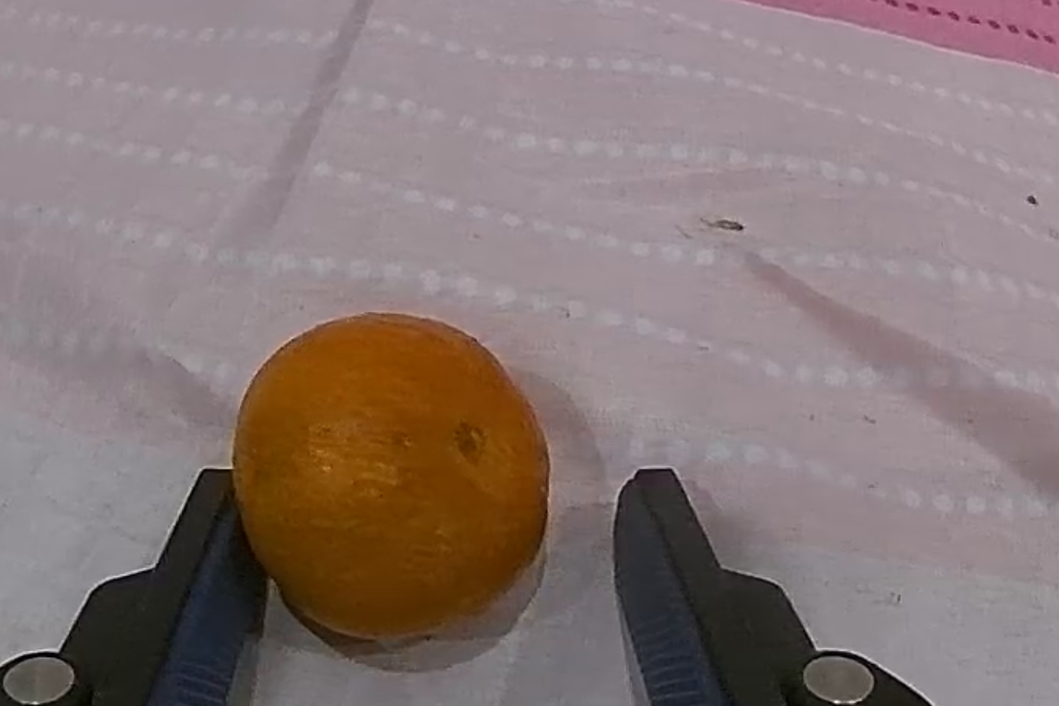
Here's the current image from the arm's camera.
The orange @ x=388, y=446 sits 102 mm from the camera.
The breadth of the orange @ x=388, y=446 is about 36 mm.
